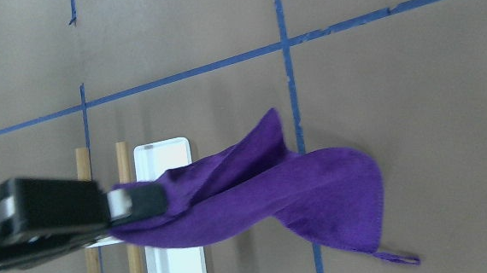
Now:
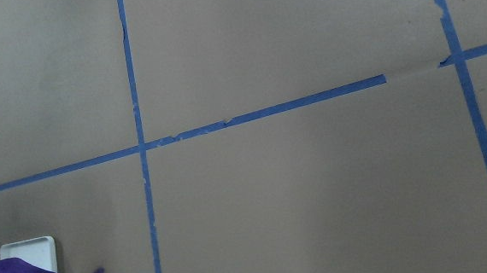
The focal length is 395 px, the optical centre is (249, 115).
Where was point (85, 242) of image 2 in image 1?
[222, 143]
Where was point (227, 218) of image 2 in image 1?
[389, 116]
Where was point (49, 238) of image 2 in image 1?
[184, 139]
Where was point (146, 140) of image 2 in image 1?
[290, 36]
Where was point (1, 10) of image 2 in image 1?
out of view
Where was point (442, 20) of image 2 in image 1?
out of view
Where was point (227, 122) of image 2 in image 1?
[392, 9]
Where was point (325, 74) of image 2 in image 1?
out of view
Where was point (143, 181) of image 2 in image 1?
[287, 79]
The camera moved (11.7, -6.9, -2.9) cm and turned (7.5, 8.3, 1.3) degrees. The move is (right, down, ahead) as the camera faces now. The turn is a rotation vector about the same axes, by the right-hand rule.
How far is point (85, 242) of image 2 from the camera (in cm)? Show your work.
In image 1: (222, 143)
Lens distortion: small
Without the rotation = (222, 143) rotated by (-7.5, -8.3, -1.3) degrees = (164, 198)
Parallax in x = 164 - 85 = 79 px
Pixels from centre = 164 - 249 = -85 px
Depth = (focal length * move right - pixels from centre * move ahead) / parallax = (395 * 11.7 - (-85) * (-2.9)) / 79 = (4621.5 - 246.5) / 79 = 4375 / 79 = 55.4 cm
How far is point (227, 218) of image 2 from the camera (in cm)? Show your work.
In image 1: (389, 116)
Lens distortion: small
Without the rotation = (389, 116) rotated by (-7.5, -8.3, -1.3) degrees = (329, 165)
Parallax in x = 329 - 227 = 102 px
Pixels from centre = 329 - 249 = 80 px
Depth = (focal length * move right - pixels from centre * move ahead) / parallax = (395 * 11.7 - 80 * (-2.9)) / 102 = (4621.5 - (-232)) / 102 = 4853.5 / 102 = 47.6 cm
